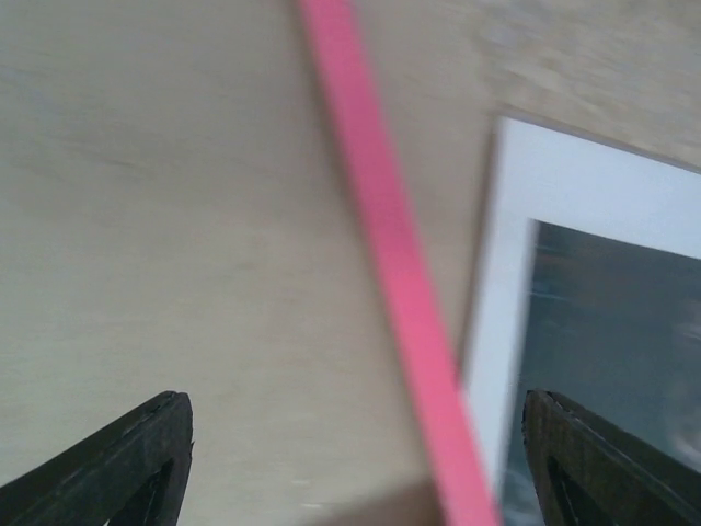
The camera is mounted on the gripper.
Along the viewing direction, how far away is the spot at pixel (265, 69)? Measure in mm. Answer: 204 mm from the camera.
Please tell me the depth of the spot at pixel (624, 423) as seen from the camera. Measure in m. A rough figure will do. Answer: Approximately 0.23 m.
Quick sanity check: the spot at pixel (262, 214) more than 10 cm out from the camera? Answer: yes
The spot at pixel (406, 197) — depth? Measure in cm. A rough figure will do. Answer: Depth: 21 cm.
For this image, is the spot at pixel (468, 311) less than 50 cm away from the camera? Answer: yes
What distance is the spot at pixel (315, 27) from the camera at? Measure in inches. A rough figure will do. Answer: It's 8 in away.
